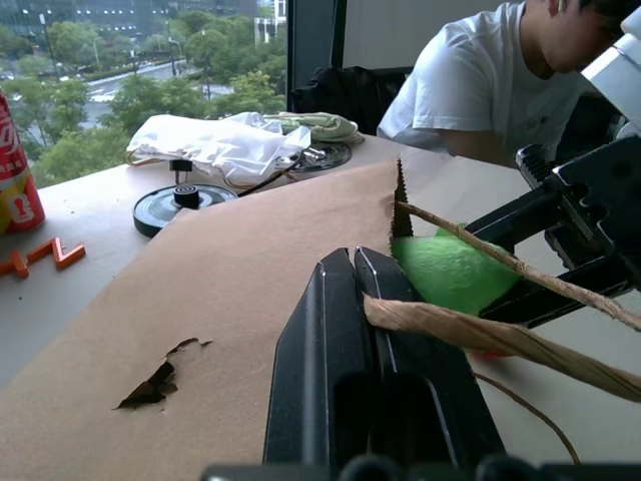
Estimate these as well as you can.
If I'm looking through this camera, how far away is the point at column 216, row 408?
[A] 4 inches
[B] 3 inches
A
Determine the additional camera distance of the point at column 441, row 251 over the point at column 194, row 422. Use inches.
1 inch
distance camera the point at column 497, row 150
[A] 4 inches
[B] 9 inches
[C] 17 inches
[D] 35 inches
D
What depth does the camera see the point at column 521, row 93 at?
[A] 18 inches
[B] 34 inches
[C] 9 inches
[D] 66 inches
B
Is the point at column 367, row 337 more than 5 inches from where the picture was taken?
[A] No
[B] Yes
A
Depth estimate for the point at column 504, row 390, please.
[A] 10 inches
[B] 5 inches
[C] 19 inches
A
what's the real distance the point at column 367, row 337 to the point at column 497, row 150
[A] 20 inches
[B] 37 inches
B
